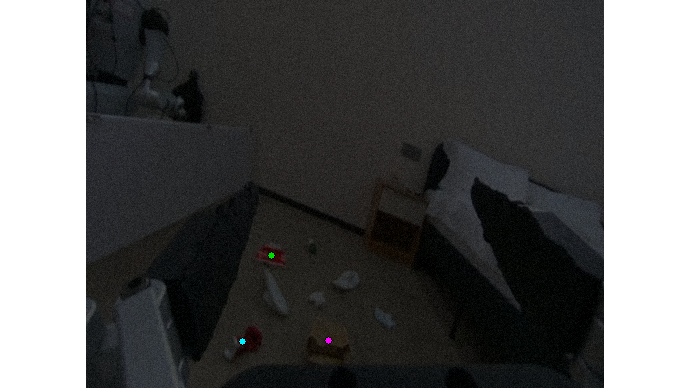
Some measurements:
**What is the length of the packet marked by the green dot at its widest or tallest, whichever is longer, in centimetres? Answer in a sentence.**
In the real world, the longest dimension of the packet marked by the green dot is about 14.8cm.

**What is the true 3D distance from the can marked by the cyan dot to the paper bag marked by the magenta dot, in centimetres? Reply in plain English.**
Straight-line distance, the can marked by the cyan dot to the paper bag marked by the magenta dot: 29.2cm.

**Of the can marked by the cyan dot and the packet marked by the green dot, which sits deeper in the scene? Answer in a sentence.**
Between the can marked by the cyan dot and the packet marked by the green dot, the greater distance from the camera belongs to the packet.

